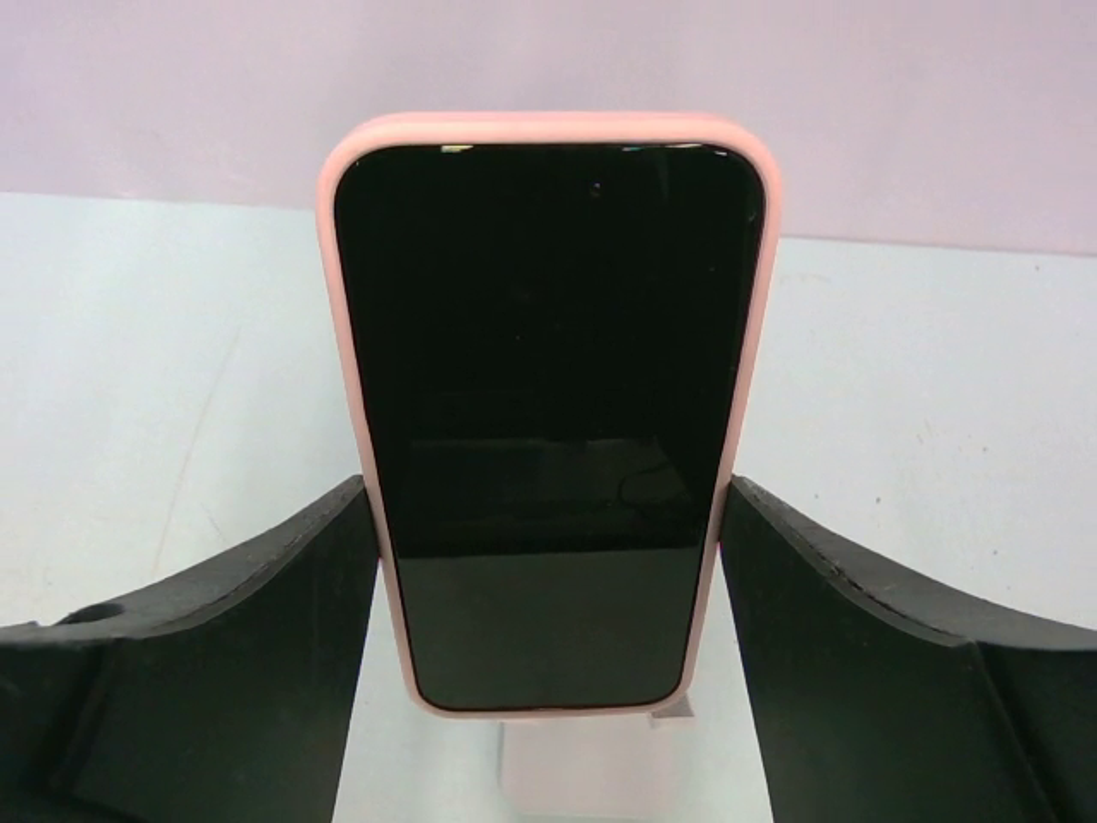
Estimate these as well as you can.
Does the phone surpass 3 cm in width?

Yep

